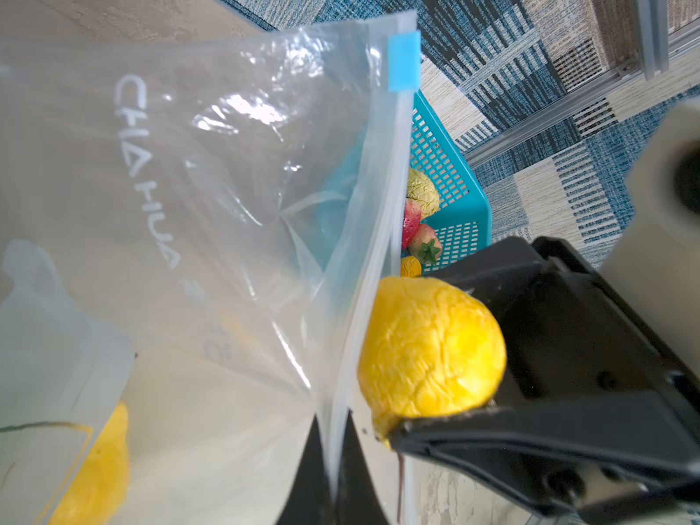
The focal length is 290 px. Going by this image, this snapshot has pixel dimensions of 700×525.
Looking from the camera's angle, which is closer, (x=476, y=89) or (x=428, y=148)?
(x=428, y=148)

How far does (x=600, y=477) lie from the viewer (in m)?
0.097

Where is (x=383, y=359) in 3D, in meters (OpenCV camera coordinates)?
(0.010, 0.029, 0.095)

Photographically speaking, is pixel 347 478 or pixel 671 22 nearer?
pixel 347 478

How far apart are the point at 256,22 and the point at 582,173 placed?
2.341ft

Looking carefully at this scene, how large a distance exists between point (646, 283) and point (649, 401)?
4.5cm

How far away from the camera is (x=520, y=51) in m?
0.560

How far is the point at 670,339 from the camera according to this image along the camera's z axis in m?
0.114

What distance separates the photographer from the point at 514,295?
0.145 metres

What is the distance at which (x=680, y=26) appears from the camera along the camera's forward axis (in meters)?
0.546

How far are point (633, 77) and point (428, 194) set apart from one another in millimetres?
522

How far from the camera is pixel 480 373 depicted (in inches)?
3.67

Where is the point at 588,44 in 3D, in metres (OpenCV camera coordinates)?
(0.449, -0.386, 0.567)

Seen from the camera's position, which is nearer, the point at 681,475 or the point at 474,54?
the point at 681,475

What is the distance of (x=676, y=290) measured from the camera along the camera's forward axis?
0.108 meters

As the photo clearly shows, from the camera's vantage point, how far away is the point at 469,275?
0.133 metres

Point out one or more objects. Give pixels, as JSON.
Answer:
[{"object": "zip-top bag", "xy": [159, 204]}, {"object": "zipper", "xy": [404, 63]}]

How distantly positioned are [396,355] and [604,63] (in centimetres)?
82.7
